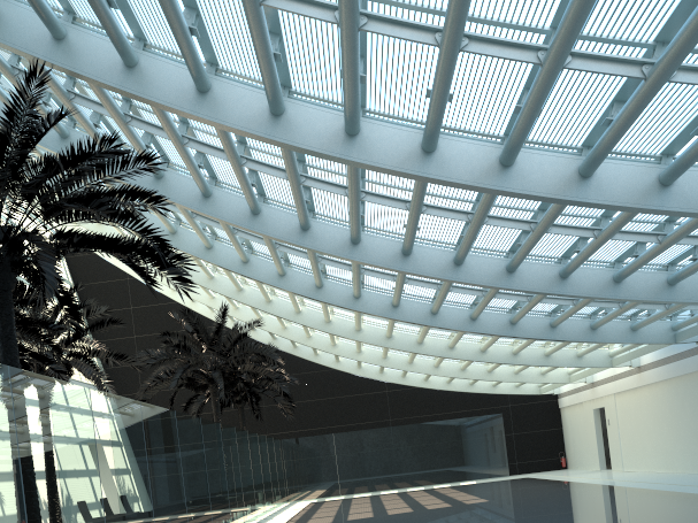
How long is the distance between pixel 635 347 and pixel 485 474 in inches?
575

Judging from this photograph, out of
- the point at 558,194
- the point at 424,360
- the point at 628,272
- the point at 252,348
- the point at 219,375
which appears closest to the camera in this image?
the point at 558,194

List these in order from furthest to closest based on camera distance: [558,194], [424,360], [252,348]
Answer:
[424,360]
[252,348]
[558,194]

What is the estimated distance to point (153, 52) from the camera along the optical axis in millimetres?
13131

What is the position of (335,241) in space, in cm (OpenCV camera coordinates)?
(-26, -33, 1876)

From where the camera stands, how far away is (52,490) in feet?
33.1

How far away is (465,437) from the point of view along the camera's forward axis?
41188 mm

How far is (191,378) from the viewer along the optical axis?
31.3 m

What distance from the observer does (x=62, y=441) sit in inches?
423

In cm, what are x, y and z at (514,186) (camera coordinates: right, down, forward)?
(200, -86, 1263)

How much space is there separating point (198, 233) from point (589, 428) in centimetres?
2005

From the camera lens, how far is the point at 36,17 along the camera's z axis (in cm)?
1314

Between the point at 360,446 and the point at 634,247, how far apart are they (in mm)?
25251

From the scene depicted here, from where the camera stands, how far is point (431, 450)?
4110 cm

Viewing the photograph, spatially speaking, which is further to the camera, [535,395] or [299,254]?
[535,395]

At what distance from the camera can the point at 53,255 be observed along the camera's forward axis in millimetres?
11985

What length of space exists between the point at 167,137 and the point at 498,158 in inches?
228

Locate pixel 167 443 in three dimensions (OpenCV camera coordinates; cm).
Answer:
(-307, 303, 1662)

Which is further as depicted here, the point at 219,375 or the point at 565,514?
the point at 219,375

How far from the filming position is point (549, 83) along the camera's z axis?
10.1 metres

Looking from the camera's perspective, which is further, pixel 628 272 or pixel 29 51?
pixel 628 272

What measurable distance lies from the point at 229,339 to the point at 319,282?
8422mm

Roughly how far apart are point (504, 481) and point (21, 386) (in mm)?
30705
